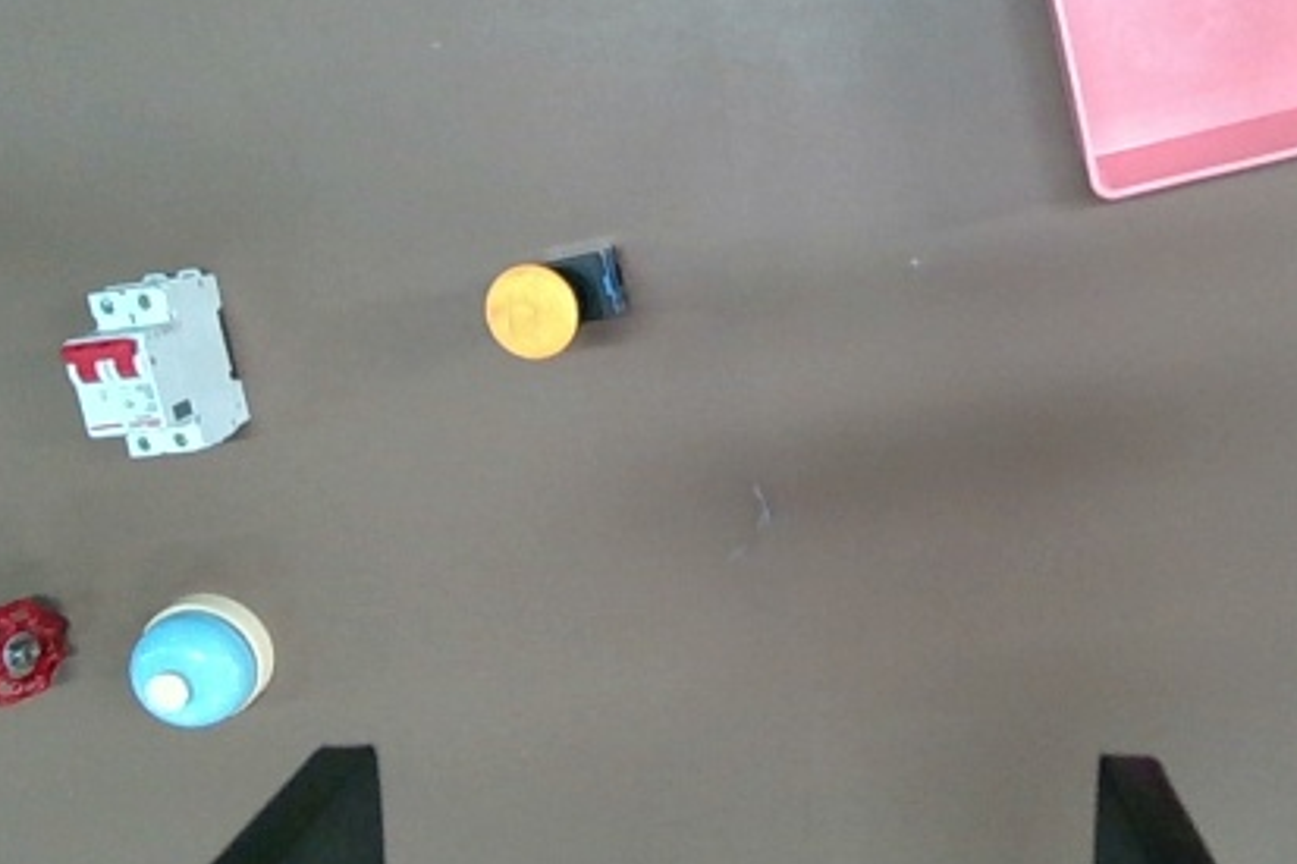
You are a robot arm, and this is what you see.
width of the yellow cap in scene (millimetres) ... 37
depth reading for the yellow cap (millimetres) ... 488
